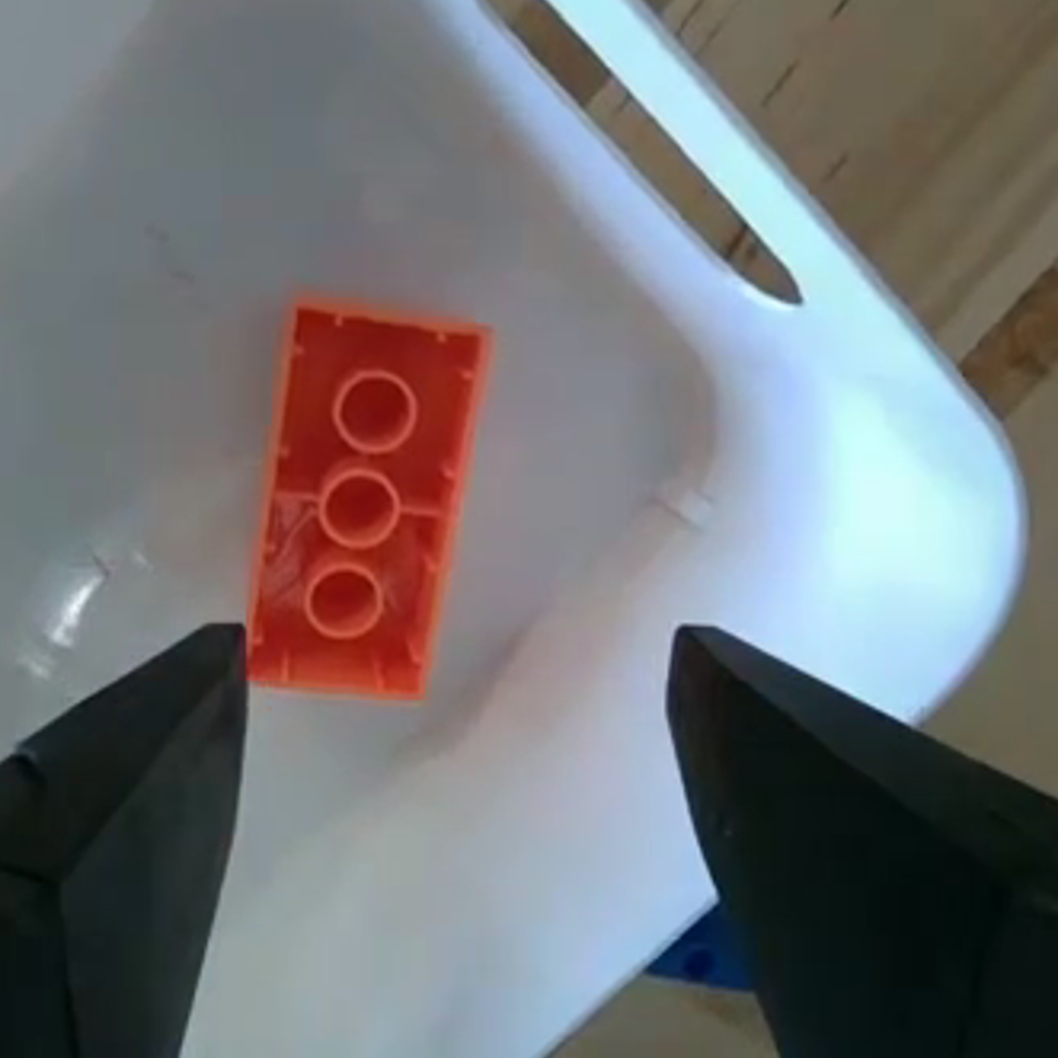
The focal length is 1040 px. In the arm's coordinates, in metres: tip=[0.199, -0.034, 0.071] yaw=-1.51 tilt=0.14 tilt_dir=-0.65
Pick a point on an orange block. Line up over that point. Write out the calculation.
Orange block: pixel (385, 372)
Spot straight below the gripper: (412, 531)
Offset right in the picture ≈ -0.004 m
Offset up in the picture ≈ 0.025 m
Picture right, in the arm's axes = (cos(yaw), sin(yaw)) = (cos(-1.51), sin(-1.51)) = (0.061, -0.998)
Picture up, in the arm's axes = (-sin(yaw), cos(yaw)) = (0.998, 0.061)
Move = offset right × picture right + offset up × picture up = -0.004 × (0.061, -0.998) + 0.025 × (0.998, 0.061) = (0.025, 0.006) m
Target = tip + move = (0.199, -0.034) + (0.025, 0.006) = (0.224, -0.028) m
Length of the move = √(0.025² + 0.006²) = 0.026 m
Lined up before moving (within 0.02 m)? 0.026 ≥ 0.02, so no
